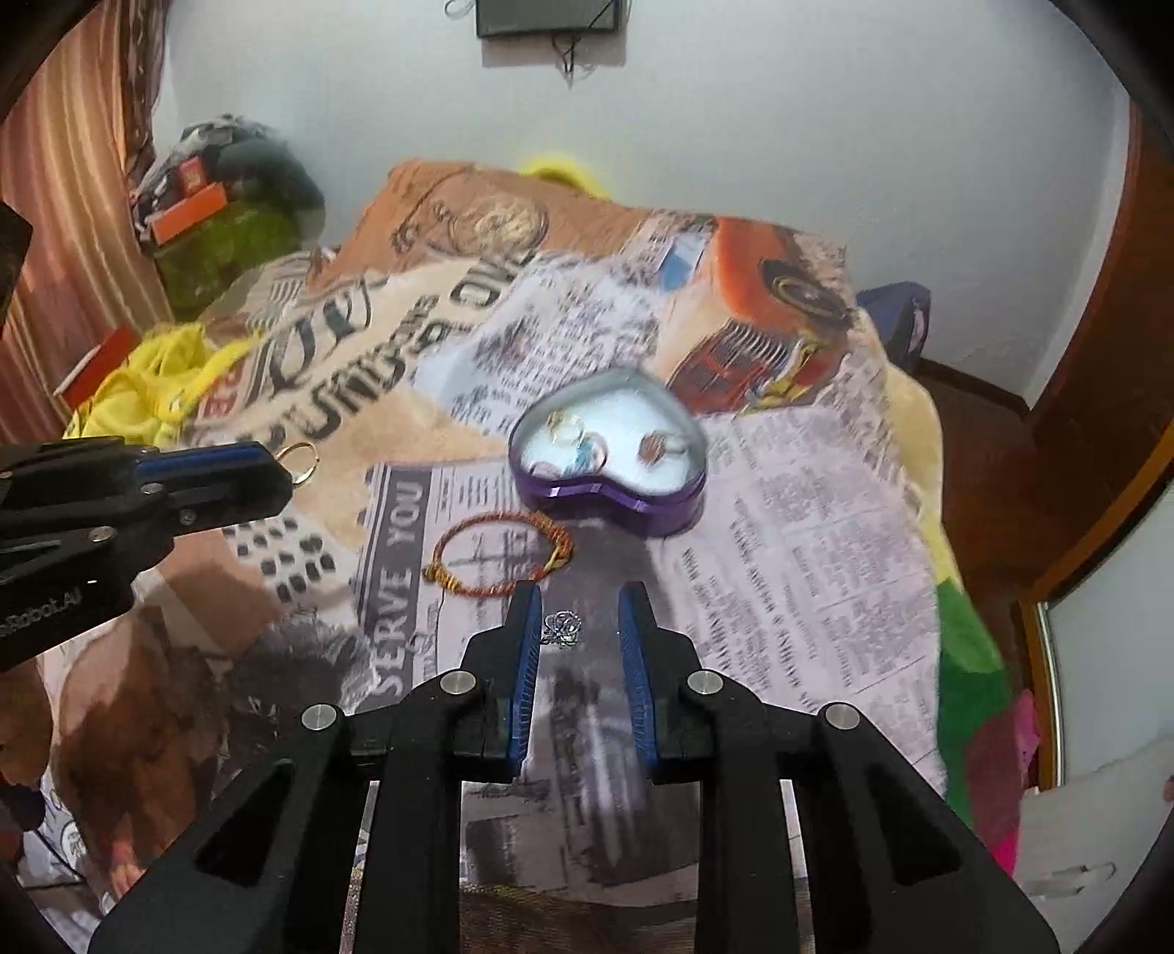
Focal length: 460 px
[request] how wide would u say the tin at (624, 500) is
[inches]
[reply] Roughly 4.0 inches
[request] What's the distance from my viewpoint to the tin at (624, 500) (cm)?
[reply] Roughly 21.4 centimetres
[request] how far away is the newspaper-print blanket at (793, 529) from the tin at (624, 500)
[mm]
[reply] Roughly 94 millimetres
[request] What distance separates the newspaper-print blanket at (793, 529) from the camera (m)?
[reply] Roughly 0.220 metres
